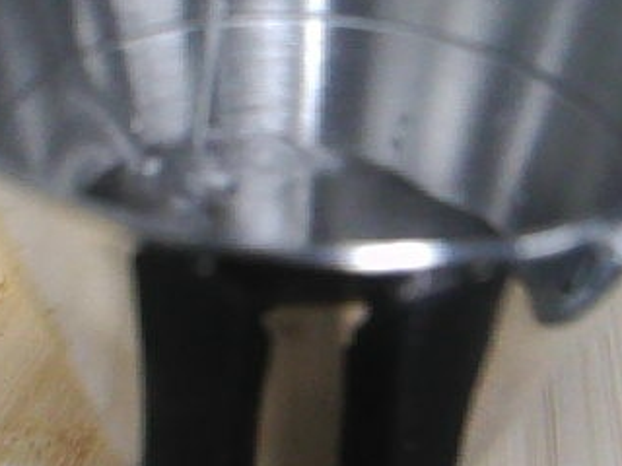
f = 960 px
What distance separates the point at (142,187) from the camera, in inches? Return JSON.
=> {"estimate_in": 4.8}
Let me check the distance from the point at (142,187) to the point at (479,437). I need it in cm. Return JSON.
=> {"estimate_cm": 13.6}
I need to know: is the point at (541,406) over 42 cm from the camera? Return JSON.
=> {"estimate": false}
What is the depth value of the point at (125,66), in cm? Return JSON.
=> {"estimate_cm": 11.7}
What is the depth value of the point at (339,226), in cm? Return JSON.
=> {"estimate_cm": 12.9}
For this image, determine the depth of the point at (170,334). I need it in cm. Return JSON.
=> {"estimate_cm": 6.7}
